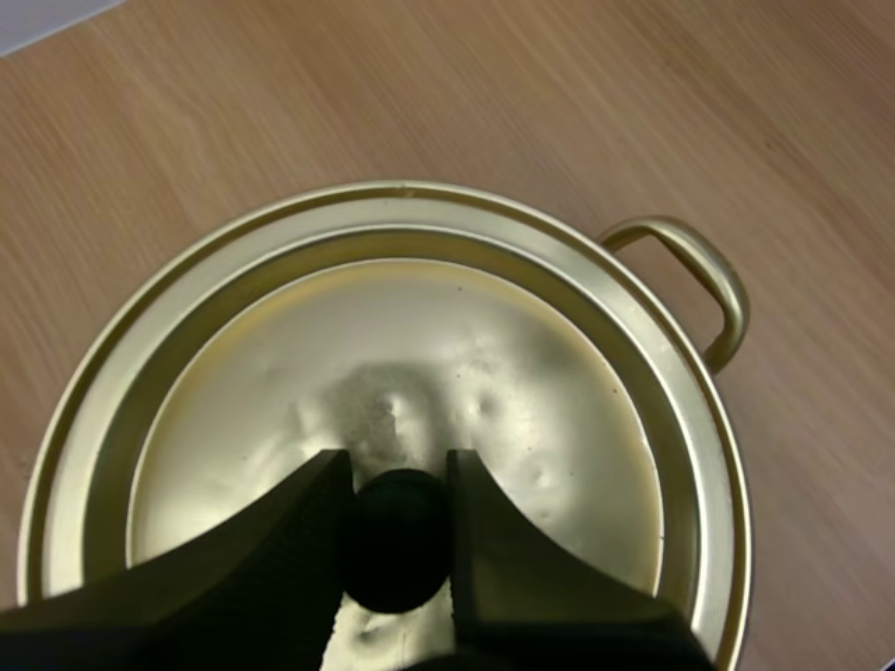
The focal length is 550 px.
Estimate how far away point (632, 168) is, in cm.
26.5
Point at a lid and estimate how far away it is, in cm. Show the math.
Pixel: (396, 322)
Edge pixels: (75, 378), (734, 439)
Apparent size = √((734 − 75)² + (439 − 378)²) = 662 px
Actual size ≈ 17.8 cm
Distance = focal length × actual size ÷ apparent size = 550 × 17.8 ÷ 662 = 14.8 cm
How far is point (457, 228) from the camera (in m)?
0.154
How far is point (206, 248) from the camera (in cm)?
14.9
